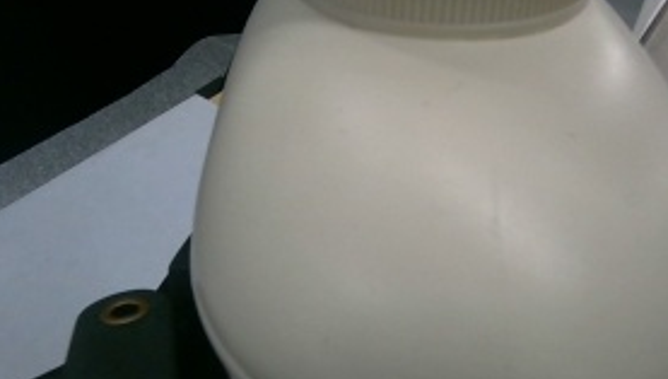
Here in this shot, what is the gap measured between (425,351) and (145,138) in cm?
44.9

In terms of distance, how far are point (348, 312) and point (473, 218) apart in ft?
0.057

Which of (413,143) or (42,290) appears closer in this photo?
(413,143)

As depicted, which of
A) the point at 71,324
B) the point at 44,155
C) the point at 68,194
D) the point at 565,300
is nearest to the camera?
the point at 565,300

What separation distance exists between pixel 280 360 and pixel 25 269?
1.242 feet

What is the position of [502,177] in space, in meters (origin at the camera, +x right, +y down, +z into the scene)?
(0.020, -0.001, 0.059)

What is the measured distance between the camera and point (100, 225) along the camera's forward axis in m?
0.401

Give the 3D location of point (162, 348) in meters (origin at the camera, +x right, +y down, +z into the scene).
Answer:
(-0.023, 0.022, 0.074)

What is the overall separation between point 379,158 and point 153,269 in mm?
339

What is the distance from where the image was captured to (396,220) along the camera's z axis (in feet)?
0.194

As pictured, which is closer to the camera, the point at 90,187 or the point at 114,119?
the point at 90,187

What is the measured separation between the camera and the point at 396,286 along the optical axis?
58 millimetres

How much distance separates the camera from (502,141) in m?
0.061

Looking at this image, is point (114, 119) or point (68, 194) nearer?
point (68, 194)

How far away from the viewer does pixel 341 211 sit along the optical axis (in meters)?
0.061

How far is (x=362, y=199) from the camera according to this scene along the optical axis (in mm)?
61

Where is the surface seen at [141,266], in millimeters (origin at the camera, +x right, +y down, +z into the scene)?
(-132, 53, 372)

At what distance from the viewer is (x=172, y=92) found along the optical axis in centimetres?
160.1

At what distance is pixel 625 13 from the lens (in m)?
1.365

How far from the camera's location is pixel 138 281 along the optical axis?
0.364 meters

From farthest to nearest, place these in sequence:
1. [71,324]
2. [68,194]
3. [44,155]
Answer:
[44,155], [68,194], [71,324]
